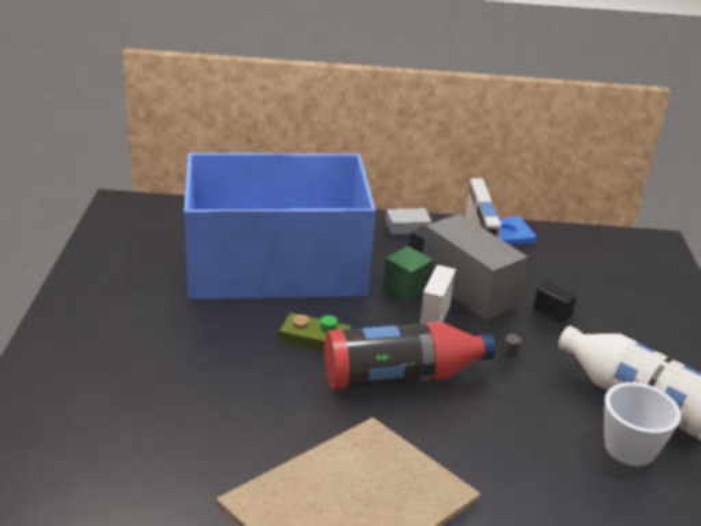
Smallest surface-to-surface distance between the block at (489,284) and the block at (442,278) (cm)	1.7
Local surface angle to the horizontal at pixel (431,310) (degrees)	90
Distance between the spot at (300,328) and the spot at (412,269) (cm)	17.8
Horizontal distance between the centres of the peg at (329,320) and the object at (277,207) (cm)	18.1
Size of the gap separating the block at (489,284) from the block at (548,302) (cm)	2.0
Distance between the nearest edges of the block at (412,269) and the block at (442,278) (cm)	2.3
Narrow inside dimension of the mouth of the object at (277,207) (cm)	15.1
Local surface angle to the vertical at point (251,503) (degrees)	82
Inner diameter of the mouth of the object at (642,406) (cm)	7.0
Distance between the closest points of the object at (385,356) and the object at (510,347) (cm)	3.3
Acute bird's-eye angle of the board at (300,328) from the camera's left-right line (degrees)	16
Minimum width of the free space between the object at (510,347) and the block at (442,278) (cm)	8.5
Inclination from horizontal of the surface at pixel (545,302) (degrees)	89
